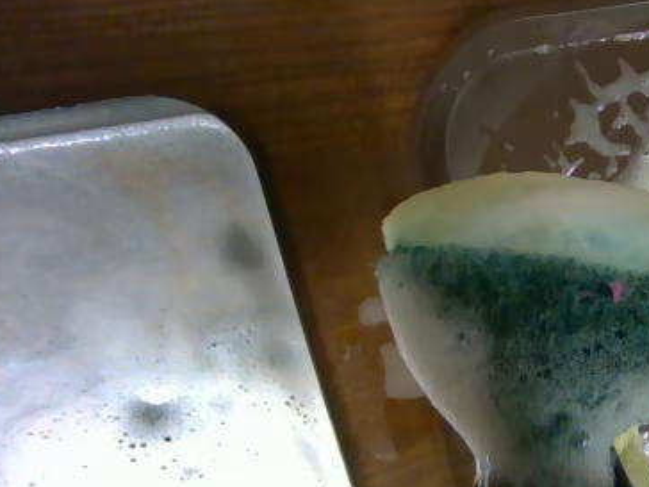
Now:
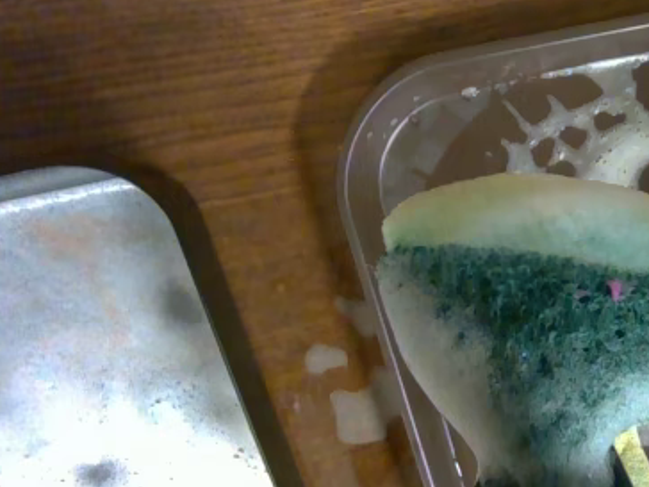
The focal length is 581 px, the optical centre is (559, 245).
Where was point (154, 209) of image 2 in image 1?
[225, 149]
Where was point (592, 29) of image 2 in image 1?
out of view
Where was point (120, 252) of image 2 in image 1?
[185, 191]
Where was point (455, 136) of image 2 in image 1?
[525, 94]
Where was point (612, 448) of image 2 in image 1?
on the gripper
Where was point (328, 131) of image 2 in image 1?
[399, 80]
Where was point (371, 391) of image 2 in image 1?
hidden
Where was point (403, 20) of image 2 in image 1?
out of view
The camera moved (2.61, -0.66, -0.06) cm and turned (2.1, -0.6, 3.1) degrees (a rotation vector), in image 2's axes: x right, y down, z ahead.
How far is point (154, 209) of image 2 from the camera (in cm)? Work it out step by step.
Same point in image 1: (225, 149)
Lens distortion: small
Corrected for the turn = (225, 149) rotated by (-2.1, 0.6, -3.1) degrees = (231, 189)
Disparity in x = 231 − 154 = 77 px
Pixels from centre = 231 − 559 = -328 px
Depth = (focal length × move right − pixels from centre × move ahead) ÷ disparity = (581 × 2.61 − (-328) × (-0.06)) ÷ 77 = (1516.41 − 19.68) ÷ 77 = 1496.73 ÷ 77 = 19.4 cm
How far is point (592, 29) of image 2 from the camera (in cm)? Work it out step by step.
Same point in image 1: out of view, so can't triangulate
Depth by eye ≈ 21.9 cm
